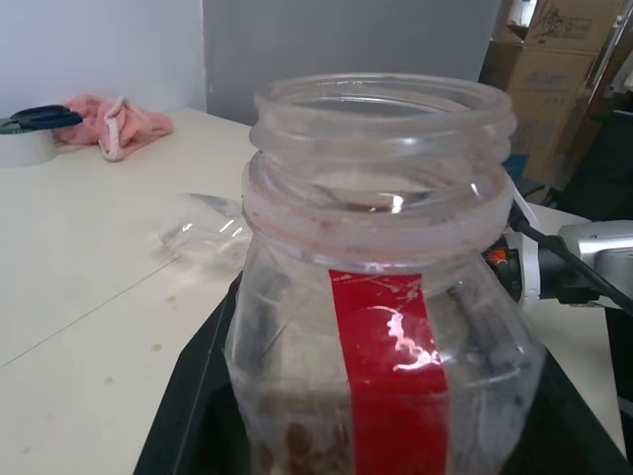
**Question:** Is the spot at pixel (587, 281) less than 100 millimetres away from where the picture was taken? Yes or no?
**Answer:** No

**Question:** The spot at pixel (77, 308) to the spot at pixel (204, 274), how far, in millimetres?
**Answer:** The distance is about 101 millimetres.

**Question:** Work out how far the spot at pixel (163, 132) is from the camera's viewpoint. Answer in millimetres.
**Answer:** Somewhere near 634 millimetres.

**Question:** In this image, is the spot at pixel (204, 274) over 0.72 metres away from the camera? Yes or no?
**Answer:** No

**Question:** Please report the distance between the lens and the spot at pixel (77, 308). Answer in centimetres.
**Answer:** Around 30.0 centimetres.

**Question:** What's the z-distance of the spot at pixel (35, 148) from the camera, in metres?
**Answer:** Maybe 0.503 metres.

